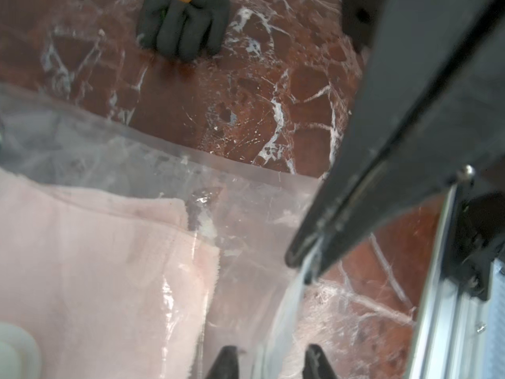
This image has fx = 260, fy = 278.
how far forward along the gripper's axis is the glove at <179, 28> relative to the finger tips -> 307mm.
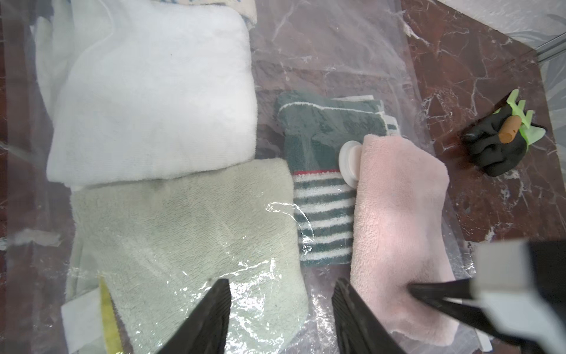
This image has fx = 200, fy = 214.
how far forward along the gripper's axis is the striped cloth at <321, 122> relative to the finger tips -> 167mm.
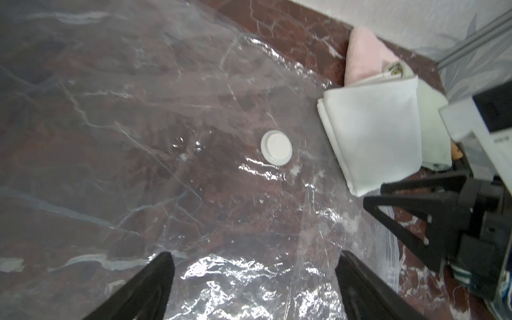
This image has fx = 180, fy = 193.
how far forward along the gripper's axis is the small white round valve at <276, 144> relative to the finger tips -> 193mm.
